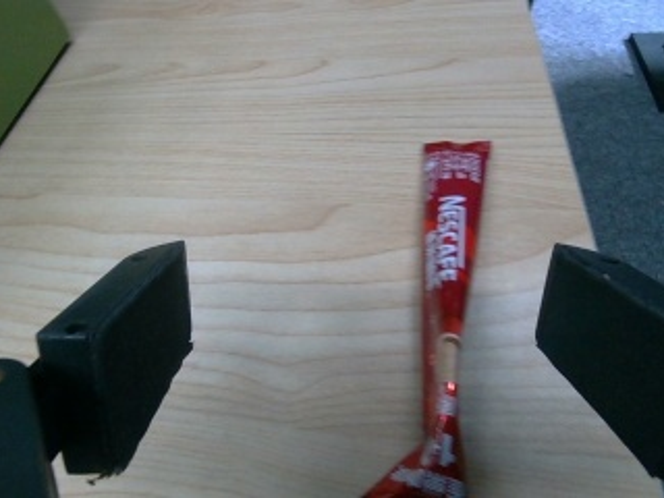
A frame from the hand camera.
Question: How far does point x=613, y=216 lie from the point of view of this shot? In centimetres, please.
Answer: Looks like 88 centimetres.

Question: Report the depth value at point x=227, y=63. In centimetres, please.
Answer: I'd say 24 centimetres.

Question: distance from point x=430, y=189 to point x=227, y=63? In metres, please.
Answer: Looks like 0.14 metres.

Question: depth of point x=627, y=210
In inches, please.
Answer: Looks like 35 inches.

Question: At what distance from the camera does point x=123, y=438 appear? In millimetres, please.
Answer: Somewhere near 68 millimetres.

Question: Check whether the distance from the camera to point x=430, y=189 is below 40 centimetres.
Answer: yes

